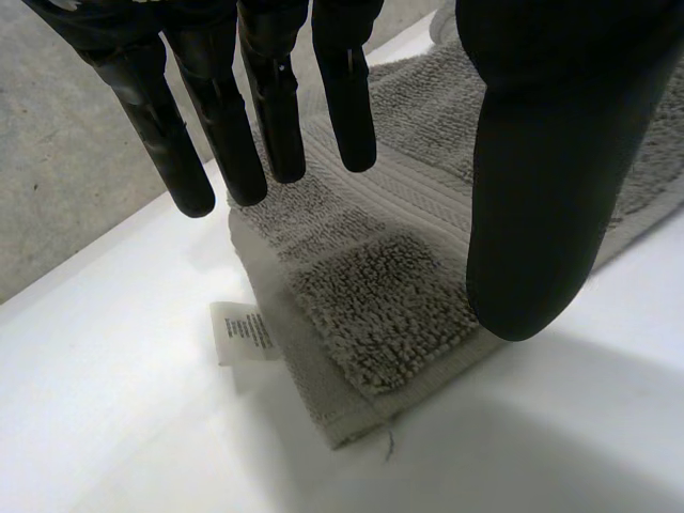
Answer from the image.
Need the camera-distance difference: point (x=8, y=308) minus point (x=187, y=408). No need to be exact.
By about 30 cm.

Say the depth of point (x=6, y=224). No need to be exact.
55 cm or so.

Based on this photo, what's the distance between point (x=42, y=228) and point (x=187, y=408)? No need to be exact.
It's about 51 cm.

Give me the depth of point (x=80, y=113). No need to be exact.
57 cm or so.

Please report the distance between the lens and point (x=42, y=228). No need to be exact.
Maybe 57 cm.

What's the depth to point (x=139, y=141)? No need to be exact.
Maybe 62 cm.

Tell me the distance between the camera and point (x=66, y=188). No need to be exact.
Somewhere near 58 cm.

